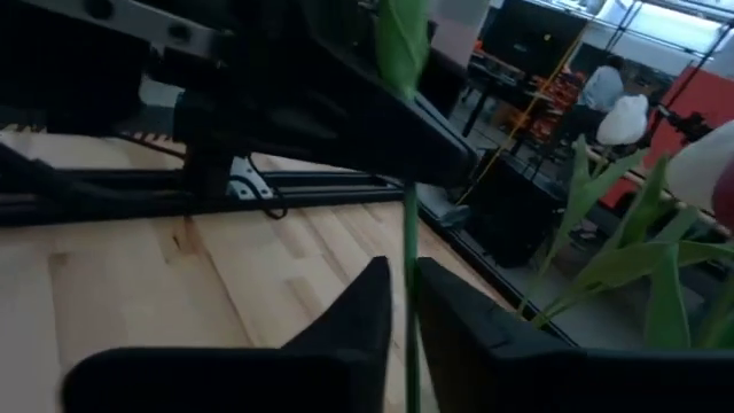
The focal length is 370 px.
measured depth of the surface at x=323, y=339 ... 60 mm
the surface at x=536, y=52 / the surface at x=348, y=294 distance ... 3058 mm
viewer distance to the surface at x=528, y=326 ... 67 mm
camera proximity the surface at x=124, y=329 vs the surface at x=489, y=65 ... the surface at x=124, y=329
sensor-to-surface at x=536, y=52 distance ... 2654 mm
